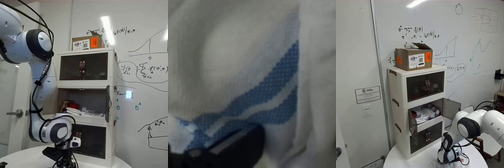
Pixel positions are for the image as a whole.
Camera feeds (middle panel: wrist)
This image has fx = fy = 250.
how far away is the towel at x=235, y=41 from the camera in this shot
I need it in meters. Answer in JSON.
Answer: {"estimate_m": 0.128}
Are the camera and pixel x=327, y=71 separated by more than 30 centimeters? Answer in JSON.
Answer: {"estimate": false}
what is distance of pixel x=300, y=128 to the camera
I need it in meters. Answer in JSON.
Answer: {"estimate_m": 0.137}
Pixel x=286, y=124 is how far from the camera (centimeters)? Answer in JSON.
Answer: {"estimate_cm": 13.8}
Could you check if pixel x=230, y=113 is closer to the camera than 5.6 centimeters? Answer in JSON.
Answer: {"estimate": false}
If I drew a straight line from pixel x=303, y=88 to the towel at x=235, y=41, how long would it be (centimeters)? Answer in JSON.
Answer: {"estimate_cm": 4.3}
